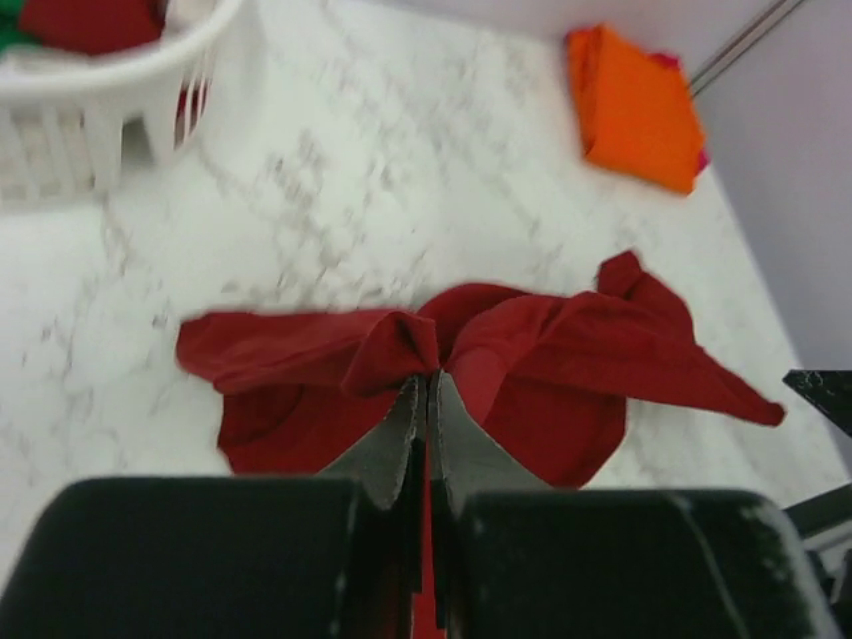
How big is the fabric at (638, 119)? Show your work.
Real size ≈ 20.4 cm
Edges: (622, 38), (651, 182)
Apparent size = √((651 - 622)² + (182 - 38)²) = 147 px
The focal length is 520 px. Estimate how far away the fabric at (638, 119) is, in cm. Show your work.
Distance from the camera = focal length × real size / apparent size = 520 × 20.4 / 147 = 72.2 cm
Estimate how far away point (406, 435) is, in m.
0.10
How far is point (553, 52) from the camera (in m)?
0.76
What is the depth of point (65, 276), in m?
0.39
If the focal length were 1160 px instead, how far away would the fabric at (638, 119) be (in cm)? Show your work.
Distance from the camera = focal length × real size / apparent size = 1160 × 20.4 / 147 = 161.0 cm
